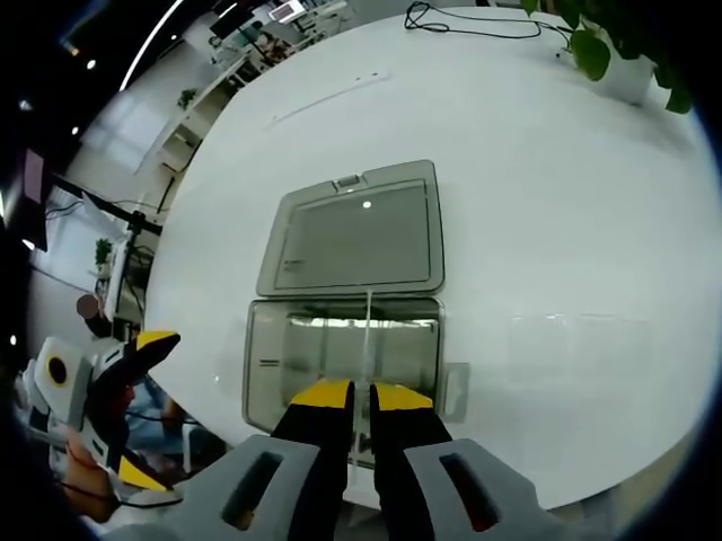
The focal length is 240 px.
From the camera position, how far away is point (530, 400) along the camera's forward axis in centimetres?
12.4

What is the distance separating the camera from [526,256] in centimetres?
15.5

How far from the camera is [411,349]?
174 mm

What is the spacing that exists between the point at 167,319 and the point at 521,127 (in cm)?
67.1

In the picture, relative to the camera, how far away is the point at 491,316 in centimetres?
15.7

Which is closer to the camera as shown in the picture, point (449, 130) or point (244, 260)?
point (449, 130)

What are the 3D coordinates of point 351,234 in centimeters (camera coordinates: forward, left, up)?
(20.2, 0.9, 3.5)

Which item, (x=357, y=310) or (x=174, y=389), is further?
(x=174, y=389)

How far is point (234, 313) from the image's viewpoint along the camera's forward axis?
274 mm

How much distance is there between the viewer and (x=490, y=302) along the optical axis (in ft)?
0.52

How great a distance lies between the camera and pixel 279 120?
394mm

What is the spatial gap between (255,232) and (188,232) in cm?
27.3

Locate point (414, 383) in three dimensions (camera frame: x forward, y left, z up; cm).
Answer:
(16.5, -4.0, -8.2)

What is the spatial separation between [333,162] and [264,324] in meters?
0.20

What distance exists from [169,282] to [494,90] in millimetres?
695

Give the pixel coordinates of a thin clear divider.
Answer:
(369,325)

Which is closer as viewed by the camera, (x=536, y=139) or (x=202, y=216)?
(x=536, y=139)

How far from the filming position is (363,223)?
0.20 meters

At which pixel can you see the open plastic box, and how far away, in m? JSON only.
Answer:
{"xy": [269, 353], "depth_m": 0.206}
